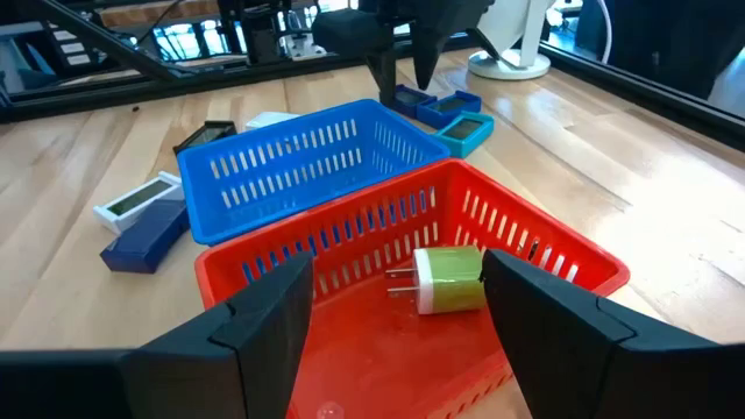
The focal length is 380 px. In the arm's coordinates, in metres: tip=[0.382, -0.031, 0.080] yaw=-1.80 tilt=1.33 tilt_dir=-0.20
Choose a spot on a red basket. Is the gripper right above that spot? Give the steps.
Red basket: pixel (547, 249)
Going straight down, the gripper lands: below the image
Gap right in the image ~ 0.068 m
Gap up in the image ~ 0.060 m
Image right, in the arm's axes = (cos(yaw), sin(yaw)) = (cos(-1.80), sin(-1.80)) = (-0.227, -0.974)
Image up, in the arm's axes = (-sin(yaw), cos(yaw)) = (0.974, -0.227)
Move = gap right * image right + gap up * image up = 0.068 * (-0.227, -0.974) + 0.060 * (0.974, -0.227) = (0.043, -0.080) m
Target = tip + move = (0.382, -0.031) + (0.043, -0.080) = (0.425, -0.111) m
Length of the move = sqrt(0.043**2 + (-0.080)**2) = 0.091 m
Lined up (within 0.02 m)? 0.091 >= 0.02, so no
